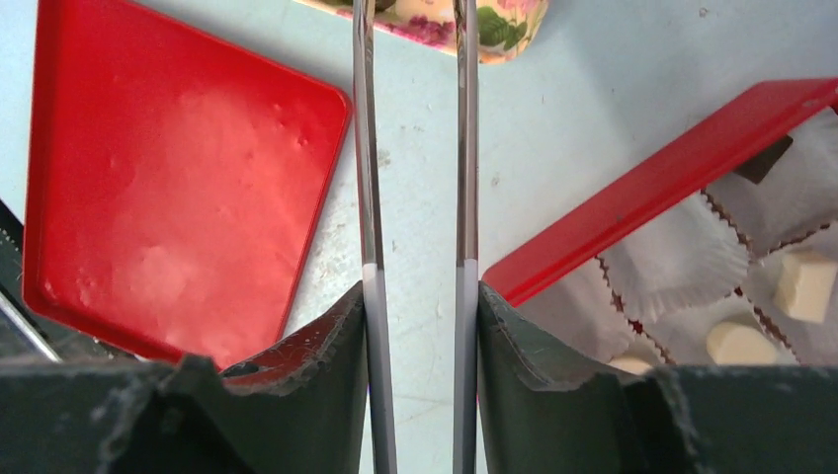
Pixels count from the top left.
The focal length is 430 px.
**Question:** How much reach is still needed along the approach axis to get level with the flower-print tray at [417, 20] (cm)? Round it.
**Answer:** Approx. 16 cm.

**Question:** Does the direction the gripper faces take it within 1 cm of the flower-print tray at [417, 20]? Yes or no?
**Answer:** No

